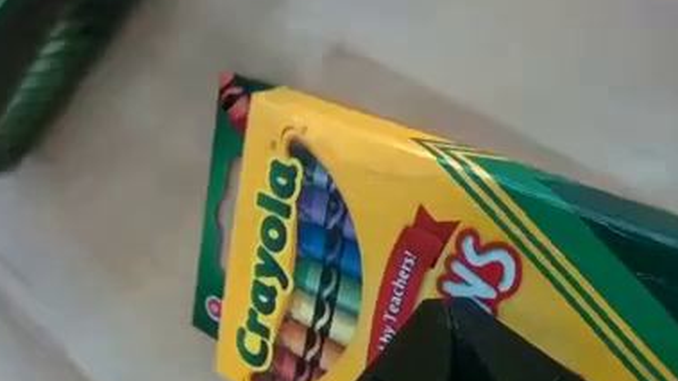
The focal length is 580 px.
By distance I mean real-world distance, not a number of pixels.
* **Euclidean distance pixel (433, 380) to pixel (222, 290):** 94 millimeters
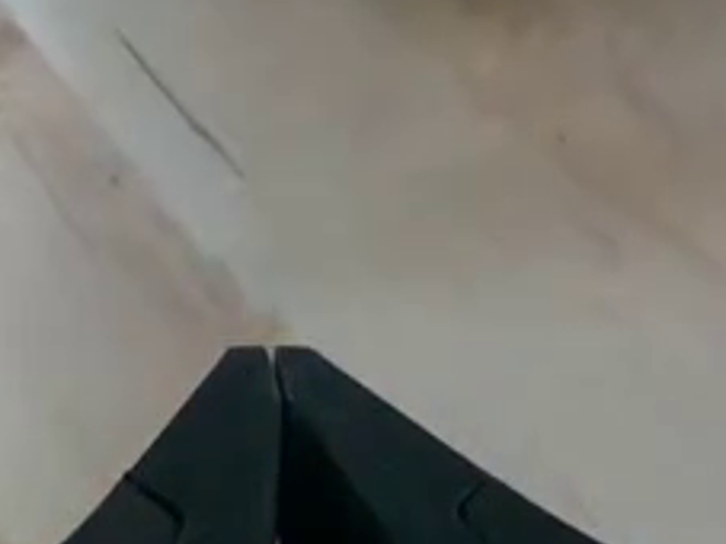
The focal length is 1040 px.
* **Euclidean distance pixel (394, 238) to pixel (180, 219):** 31 millimeters
